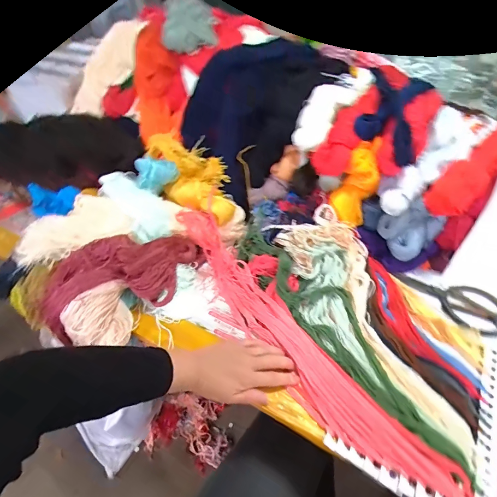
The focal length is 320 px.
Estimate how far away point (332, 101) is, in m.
0.631
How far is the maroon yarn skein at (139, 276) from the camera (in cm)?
57.3
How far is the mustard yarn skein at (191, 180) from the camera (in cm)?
72.5
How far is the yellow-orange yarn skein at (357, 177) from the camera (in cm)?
61.2
